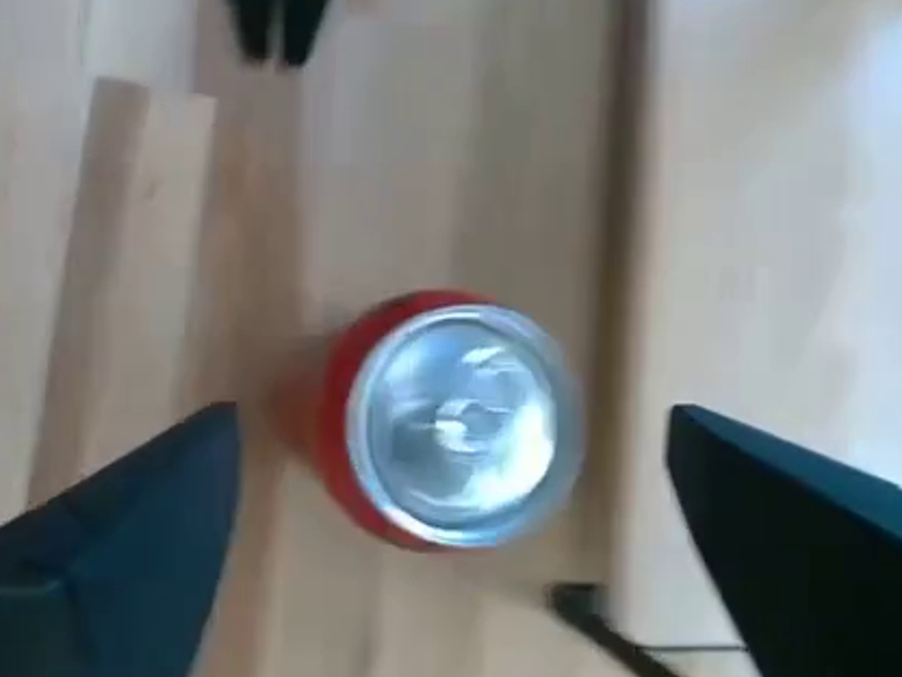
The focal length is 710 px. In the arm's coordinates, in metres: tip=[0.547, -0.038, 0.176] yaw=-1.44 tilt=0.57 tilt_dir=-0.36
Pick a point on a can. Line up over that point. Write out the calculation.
Can: at (432, 428)
Going straight down, the gripper lands at: (389, 426)
Gap right in the image ≈ 0.010 m
Gap up in the image ≈ 0.000 m
Image right, in the arm's axes = (cos(yaw), sin(yaw)) = (cos(-1.44), sin(-1.44)) = (0.130, -0.991)
Image up, in the arm's axes = (-sin(yaw), cos(yaw)) = (0.991, 0.130)
Move = gap right · image right + gap up · image up = 0.010 · (0.130, -0.991) + 0.000 · (0.991, 0.130) = (0.001, -0.010) m
Target = tip + move = (0.547, -0.038) + (0.001, -0.010) = (0.548, -0.048) m
Length of the move = √(0.001² + (-0.010)²) = 0.010 m
Lined up before the move (within 0.02 m)? 0.010 < 0.02, so yes
